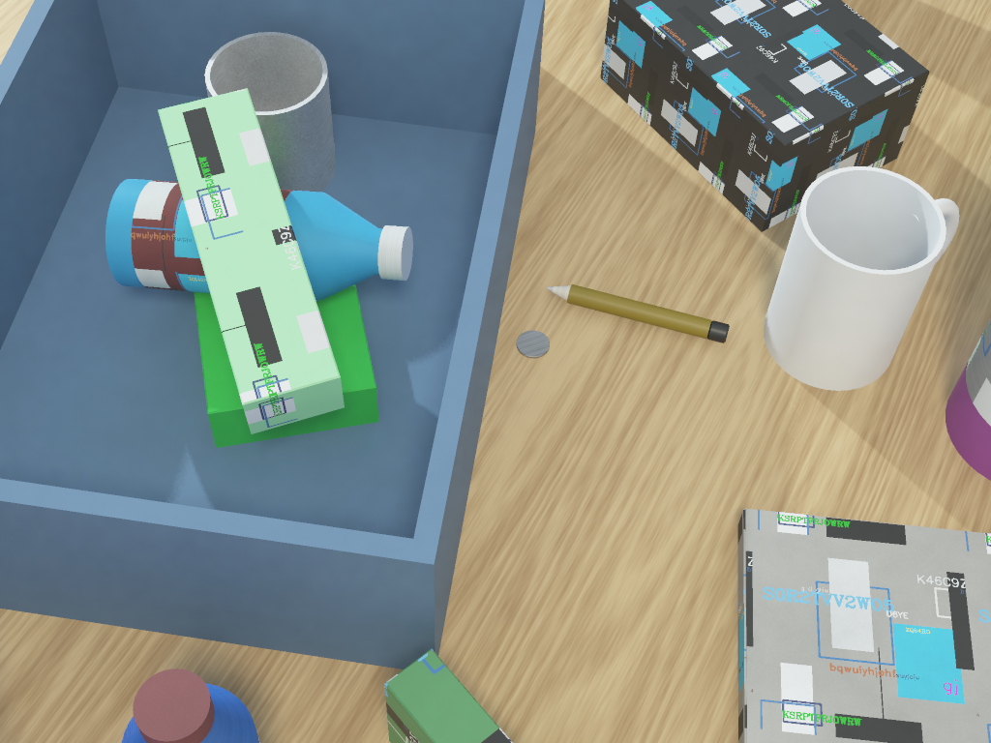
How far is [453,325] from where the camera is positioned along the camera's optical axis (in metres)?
0.837

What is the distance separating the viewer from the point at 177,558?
0.644 metres

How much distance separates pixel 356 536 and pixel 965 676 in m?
0.320

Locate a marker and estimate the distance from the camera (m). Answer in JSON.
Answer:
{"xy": [643, 312], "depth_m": 0.838}

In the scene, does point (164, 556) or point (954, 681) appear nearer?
point (164, 556)

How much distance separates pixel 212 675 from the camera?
704 millimetres

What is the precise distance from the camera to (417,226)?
0.883 metres

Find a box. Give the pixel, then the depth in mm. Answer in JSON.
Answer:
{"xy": [252, 262], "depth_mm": 695}

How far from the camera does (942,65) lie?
0.994 meters

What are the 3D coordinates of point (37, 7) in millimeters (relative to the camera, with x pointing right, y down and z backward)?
(-272, -217, -820)

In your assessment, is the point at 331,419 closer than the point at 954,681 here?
No

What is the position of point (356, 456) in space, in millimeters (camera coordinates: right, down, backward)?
(-79, 48, -781)

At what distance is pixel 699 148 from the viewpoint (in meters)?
0.909

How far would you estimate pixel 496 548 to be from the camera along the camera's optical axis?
2.469ft

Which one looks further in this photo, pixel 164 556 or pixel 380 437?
pixel 380 437

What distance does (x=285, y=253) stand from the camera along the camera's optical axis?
69.8 centimetres

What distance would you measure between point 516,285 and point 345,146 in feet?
0.531

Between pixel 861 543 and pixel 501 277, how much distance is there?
25.0cm

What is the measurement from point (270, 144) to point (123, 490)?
0.230m
